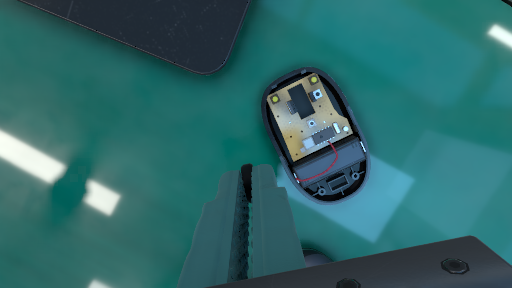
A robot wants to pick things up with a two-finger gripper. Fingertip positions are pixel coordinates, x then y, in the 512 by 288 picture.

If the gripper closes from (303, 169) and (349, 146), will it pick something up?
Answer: No

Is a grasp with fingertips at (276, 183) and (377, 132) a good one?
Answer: Yes

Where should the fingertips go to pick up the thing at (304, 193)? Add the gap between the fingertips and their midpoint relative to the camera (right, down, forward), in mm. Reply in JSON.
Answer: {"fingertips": [[265, 162], [369, 113]], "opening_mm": 87, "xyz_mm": [46, -5, 250]}

